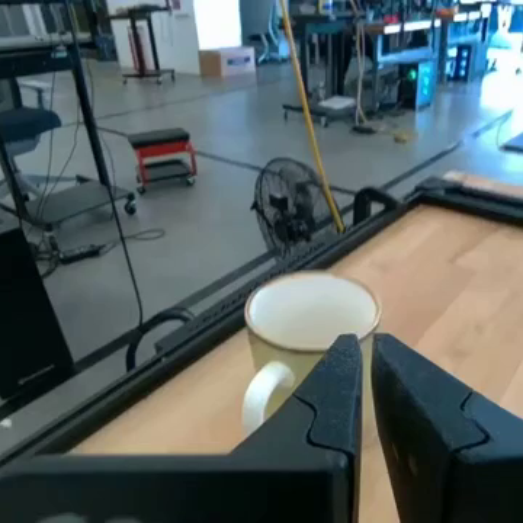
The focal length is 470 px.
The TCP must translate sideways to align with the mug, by 1.5 centimeters left.
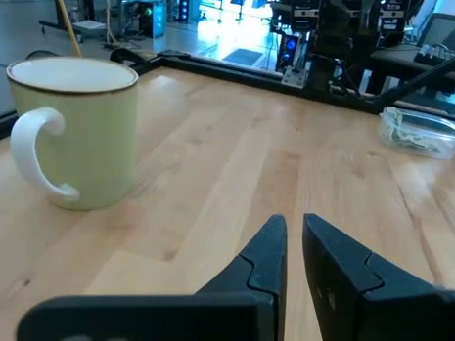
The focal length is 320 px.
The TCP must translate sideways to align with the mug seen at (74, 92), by 15.1 centimeters left.
